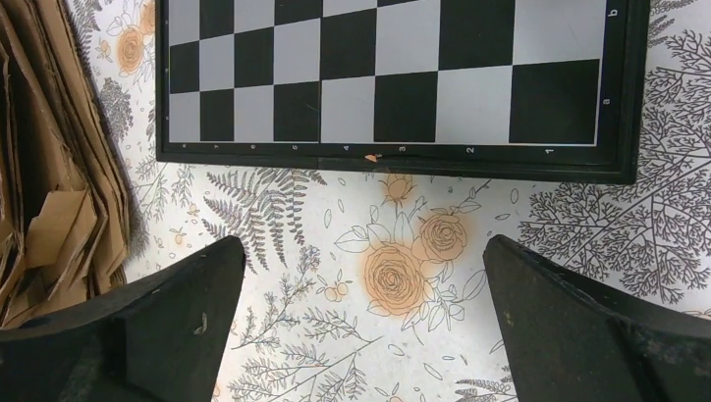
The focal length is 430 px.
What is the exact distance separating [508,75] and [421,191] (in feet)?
0.256

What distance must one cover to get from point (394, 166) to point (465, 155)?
1.53 inches

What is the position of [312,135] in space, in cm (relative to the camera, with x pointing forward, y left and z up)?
(25.1, 2.5, 3.9)

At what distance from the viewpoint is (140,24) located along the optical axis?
368 millimetres

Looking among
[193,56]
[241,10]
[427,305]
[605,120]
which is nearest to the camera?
[605,120]

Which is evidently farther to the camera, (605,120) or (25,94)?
(25,94)

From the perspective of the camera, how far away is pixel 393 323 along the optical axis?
25.5 cm

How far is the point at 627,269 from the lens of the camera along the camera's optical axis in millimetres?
188

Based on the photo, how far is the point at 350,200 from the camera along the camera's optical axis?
265 mm

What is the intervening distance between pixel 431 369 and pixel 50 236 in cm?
37.2

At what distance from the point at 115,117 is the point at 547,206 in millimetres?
380

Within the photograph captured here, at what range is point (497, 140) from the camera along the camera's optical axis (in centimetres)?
19.4

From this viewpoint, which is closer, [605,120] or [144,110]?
[605,120]

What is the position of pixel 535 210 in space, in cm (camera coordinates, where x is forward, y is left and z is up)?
(20.7, -8.9, -0.5)

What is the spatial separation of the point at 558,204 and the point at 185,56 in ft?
0.877

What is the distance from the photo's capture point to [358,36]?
22.9 centimetres

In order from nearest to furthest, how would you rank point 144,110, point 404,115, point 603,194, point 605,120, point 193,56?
point 605,120
point 603,194
point 404,115
point 193,56
point 144,110

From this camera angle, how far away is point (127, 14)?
377mm

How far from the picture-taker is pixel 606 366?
2.93 inches

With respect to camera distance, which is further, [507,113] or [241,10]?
[241,10]

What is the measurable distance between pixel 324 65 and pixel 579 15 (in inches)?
5.18

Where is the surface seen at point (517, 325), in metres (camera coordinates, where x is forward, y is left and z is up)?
(0.119, -0.046, -0.035)

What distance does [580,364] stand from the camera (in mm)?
83
